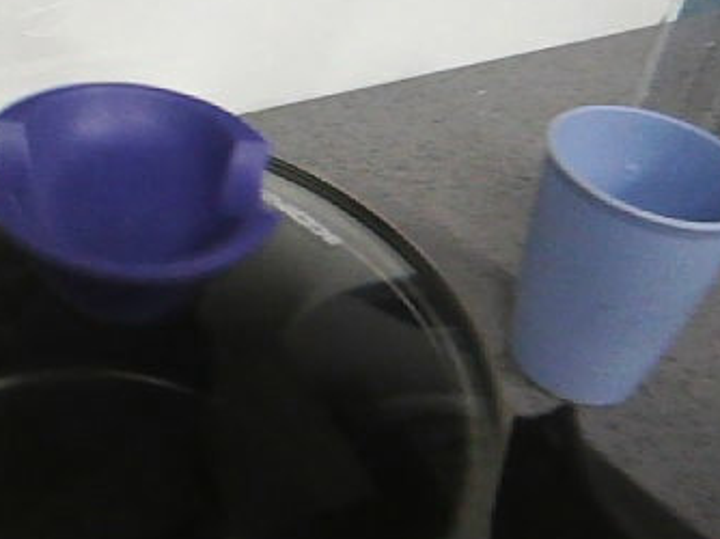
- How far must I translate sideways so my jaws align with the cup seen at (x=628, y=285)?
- 5.9 in right
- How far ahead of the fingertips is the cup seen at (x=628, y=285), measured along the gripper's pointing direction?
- about 10.0 in
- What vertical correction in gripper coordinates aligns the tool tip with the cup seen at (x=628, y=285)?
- 3.9 in down
